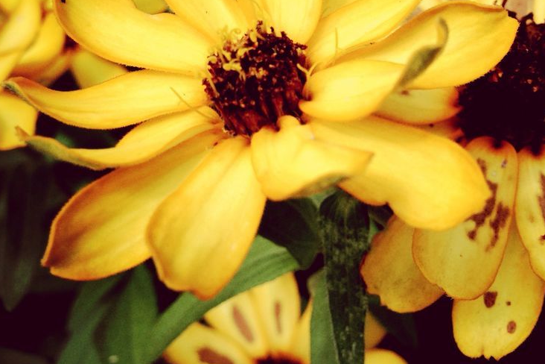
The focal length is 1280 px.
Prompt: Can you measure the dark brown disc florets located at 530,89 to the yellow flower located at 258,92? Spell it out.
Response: three centimetres

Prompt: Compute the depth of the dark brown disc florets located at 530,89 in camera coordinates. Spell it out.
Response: twelve centimetres

